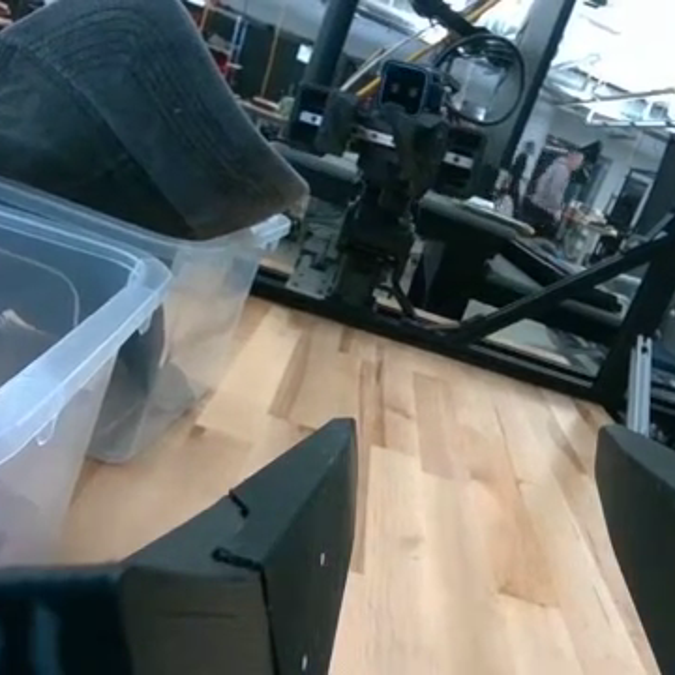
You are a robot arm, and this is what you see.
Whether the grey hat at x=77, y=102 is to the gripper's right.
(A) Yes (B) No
(B) No
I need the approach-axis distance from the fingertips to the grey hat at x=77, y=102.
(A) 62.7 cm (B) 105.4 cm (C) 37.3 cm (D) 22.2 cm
(D) 22.2 cm
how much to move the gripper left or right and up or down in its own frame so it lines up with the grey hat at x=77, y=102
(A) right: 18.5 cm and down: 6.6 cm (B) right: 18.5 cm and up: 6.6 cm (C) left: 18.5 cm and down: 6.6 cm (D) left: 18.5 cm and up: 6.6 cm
(D) left: 18.5 cm and up: 6.6 cm
